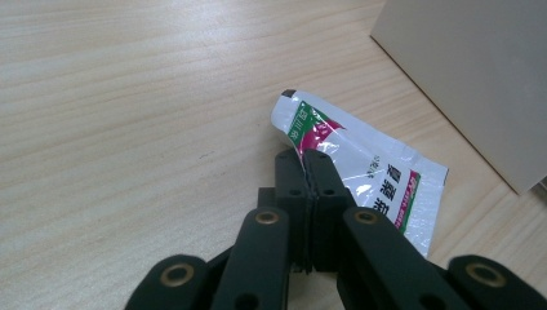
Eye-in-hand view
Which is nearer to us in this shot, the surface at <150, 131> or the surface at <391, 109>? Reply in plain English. Between the surface at <391, 109> and the surface at <150, 131>, the nearer to the camera turns out to be the surface at <150, 131>.
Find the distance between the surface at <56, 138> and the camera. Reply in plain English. As far as I can tell, the surface at <56, 138> is 4.5 inches from the camera.
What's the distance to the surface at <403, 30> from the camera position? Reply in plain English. The surface at <403, 30> has a depth from the camera of 6.4 inches.
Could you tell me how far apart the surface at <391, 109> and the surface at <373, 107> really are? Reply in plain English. The surface at <391, 109> and the surface at <373, 107> sit about 0.4 inches from each other.
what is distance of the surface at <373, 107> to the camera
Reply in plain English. Looking through the camera, the surface at <373, 107> is about 6.1 inches away.
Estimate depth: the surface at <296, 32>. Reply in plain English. The z-distance from the camera to the surface at <296, 32> is 6.9 inches.
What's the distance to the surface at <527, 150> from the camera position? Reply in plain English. From the viewpoint of this photo, the surface at <527, 150> is 5.1 inches away.
